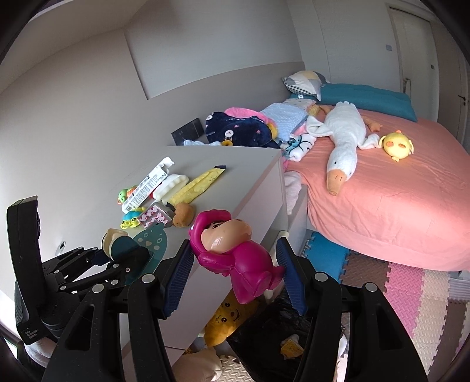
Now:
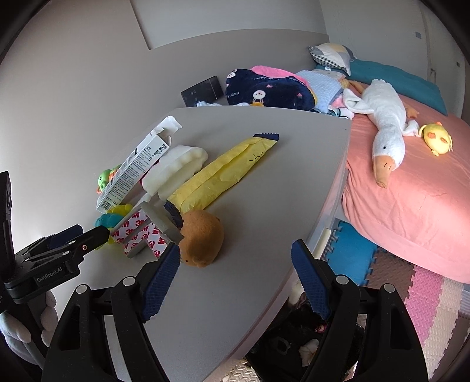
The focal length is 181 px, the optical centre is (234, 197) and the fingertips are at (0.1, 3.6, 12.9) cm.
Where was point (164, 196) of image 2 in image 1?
[165, 200]
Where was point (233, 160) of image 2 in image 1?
[201, 180]
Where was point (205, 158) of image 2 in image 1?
[187, 181]
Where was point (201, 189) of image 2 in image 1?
[184, 195]
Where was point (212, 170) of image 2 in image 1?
[190, 186]
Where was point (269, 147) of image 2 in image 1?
[220, 173]
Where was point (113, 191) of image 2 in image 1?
[134, 199]
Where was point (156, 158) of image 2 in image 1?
[160, 181]
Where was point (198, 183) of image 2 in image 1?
[183, 192]
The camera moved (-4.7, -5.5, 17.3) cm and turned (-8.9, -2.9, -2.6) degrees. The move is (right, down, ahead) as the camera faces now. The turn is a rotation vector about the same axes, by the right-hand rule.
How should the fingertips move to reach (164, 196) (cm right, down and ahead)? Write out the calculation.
In image 1: (165, 200)
Lens distortion: small
With the camera's turn undone = (165, 200) rotated by (8.9, 2.9, 2.6) degrees = (175, 169)
Parallax in y = 169 − 196 = -27 px
Pixels from centre = 169 − 197 = -28 px
Depth = (focal length × move down − pixels from centre × move ahead) / parallax = (181 × (-5.5) − (-28) × 17.3) / (-27) = (-995.5 − (-484.4)) / (-27) = -511.1 / (-27) = 18.9 cm
Right of the camera ≈ -7.7 cm
Down from the camera ≈ -0.2 cm
Offset = (right, down, depth) − fingertips = (-7.7, -0.2, 18.9) − (0.1, 3.6, 12.9) = (-7.8, -3.8, 6.0) cm
Between the fingers? no
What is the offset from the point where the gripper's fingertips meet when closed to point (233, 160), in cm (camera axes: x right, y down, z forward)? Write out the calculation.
In image 1: (201, 180)
Lens distortion: too large to triangulate
Depth ≈ 18.9 cm
Right of the camera = (x − centre x) × depth / focal length = (233 − 234) × 18.9 / 181 = -0.1 cm
Down from the camera = (y − centre y) × depth / focal length = (160 − 197) × 18.9 / 181 = -3.9 cm
Offset = (right, down, depth) − fingertips = (-0.1, -3.9, 18.9) − (0.1, 3.6, 12.9) = (-0.2, -7.5, 6.0) cm
Between the fingers? no
